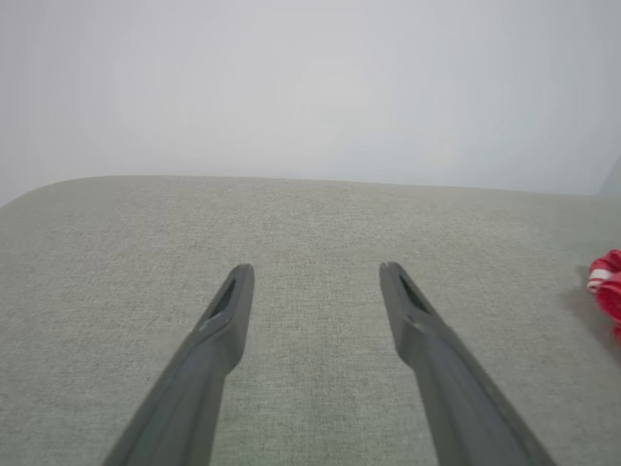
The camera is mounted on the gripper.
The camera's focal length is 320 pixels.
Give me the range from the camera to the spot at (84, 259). In this image, the depth of the spot at (84, 259) is roughly 26.0 centimetres.
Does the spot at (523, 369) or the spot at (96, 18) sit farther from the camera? Of the pair the spot at (523, 369) and the spot at (96, 18), the one farther out is the spot at (96, 18).
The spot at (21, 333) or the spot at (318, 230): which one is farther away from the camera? Given the spot at (21, 333) and the spot at (318, 230), the farther one from the lens is the spot at (318, 230).
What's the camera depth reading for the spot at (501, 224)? From the lens, the spot at (501, 224) is about 30.7 centimetres away.
